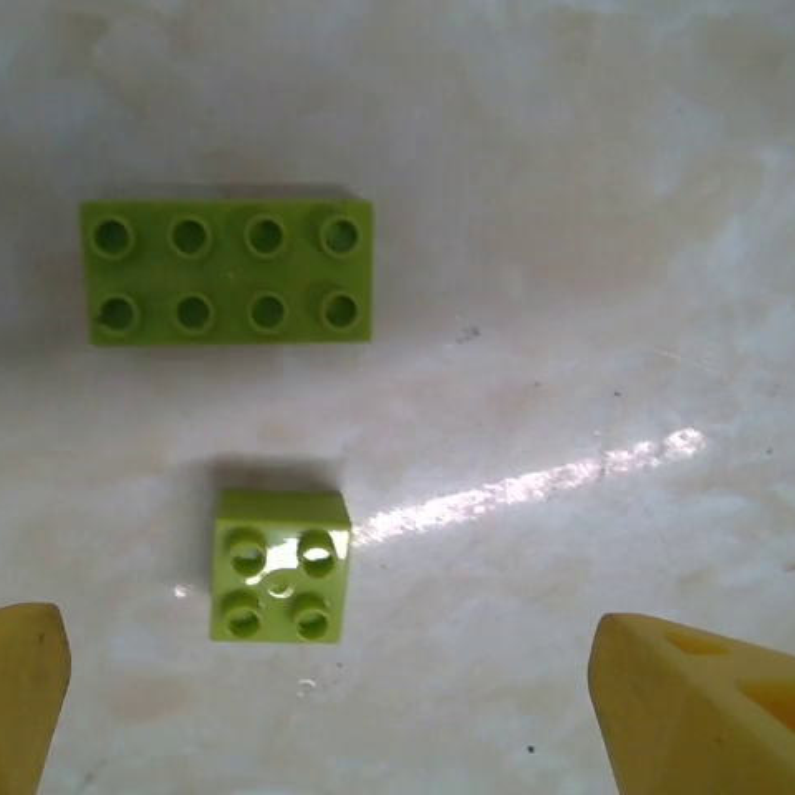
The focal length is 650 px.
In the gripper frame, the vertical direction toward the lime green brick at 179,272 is up.
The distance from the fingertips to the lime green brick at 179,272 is 84 millimetres.
